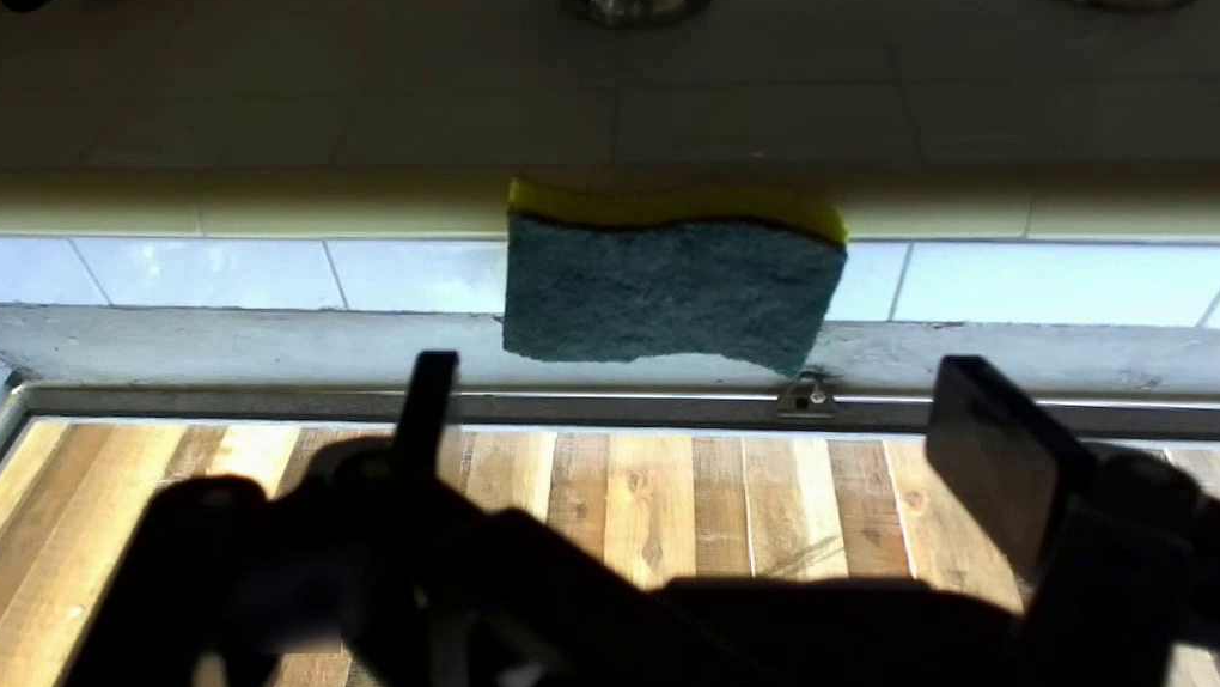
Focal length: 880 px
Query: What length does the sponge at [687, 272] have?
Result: 114 millimeters
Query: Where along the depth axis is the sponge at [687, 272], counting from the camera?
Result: 315 millimeters
